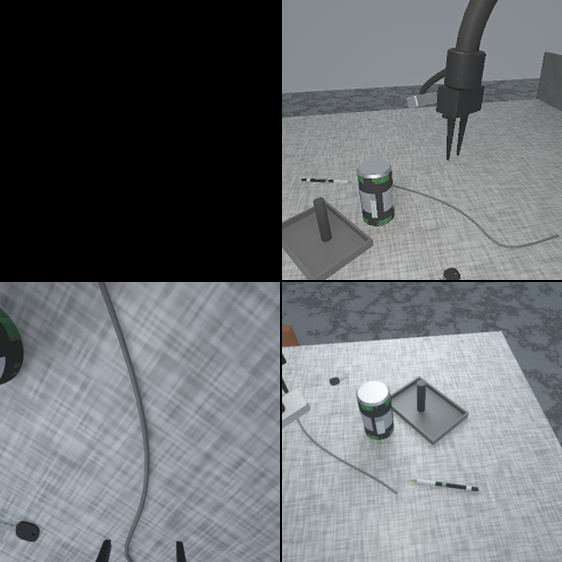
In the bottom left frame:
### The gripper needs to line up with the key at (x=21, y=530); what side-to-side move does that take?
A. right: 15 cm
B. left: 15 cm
B.

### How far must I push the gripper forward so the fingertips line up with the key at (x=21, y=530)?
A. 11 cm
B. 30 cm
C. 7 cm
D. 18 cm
A.

